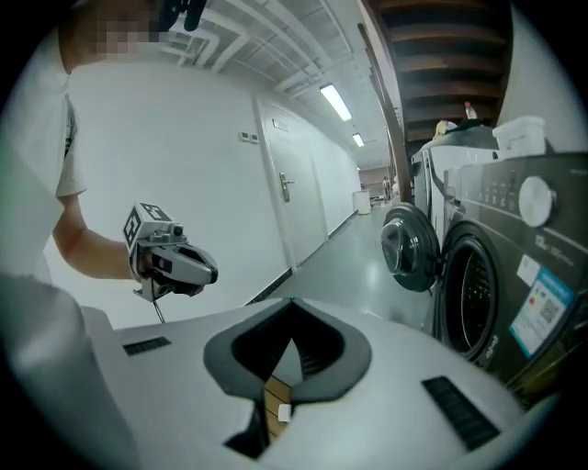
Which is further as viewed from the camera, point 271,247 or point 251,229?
point 271,247

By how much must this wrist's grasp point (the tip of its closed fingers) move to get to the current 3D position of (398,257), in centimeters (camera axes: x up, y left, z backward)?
(-7.5, -49.8, -46.2)

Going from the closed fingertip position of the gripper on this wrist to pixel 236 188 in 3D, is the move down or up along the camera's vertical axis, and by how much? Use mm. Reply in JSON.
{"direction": "up", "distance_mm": 395}

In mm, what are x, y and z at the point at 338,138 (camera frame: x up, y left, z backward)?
(2843, -1315, -3680)

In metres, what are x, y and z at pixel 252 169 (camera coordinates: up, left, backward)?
(0.564, 0.397, -1.176)

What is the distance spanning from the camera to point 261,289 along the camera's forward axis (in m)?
1.19

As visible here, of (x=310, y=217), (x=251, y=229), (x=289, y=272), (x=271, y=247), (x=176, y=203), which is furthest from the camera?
(x=310, y=217)

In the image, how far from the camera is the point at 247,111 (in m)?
1.11

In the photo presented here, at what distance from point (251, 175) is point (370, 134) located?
4597 millimetres

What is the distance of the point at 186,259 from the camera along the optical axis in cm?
15.8

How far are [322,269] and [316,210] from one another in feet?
3.19

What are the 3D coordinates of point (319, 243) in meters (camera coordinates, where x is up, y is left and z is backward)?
(-0.205, -0.375, -2.166)

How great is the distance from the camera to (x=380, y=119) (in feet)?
8.88

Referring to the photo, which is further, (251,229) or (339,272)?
(339,272)

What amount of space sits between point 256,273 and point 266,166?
1.05m

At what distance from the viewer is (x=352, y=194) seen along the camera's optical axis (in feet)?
14.10

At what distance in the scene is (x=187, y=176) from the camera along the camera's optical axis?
0.73 metres

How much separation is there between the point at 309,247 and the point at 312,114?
2.67m

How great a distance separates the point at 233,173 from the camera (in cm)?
102.6

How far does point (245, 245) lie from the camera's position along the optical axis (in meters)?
1.10

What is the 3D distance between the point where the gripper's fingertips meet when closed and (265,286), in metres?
1.26

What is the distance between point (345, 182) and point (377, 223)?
1.59m

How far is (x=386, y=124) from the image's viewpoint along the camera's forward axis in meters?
1.34

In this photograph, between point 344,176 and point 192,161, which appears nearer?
point 192,161

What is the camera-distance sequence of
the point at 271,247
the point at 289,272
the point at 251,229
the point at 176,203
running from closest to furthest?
the point at 176,203
the point at 251,229
the point at 271,247
the point at 289,272

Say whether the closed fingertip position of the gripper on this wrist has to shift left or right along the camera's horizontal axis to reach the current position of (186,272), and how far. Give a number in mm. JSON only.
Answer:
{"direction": "left", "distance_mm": 137}

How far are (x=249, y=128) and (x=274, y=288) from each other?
1.60 m
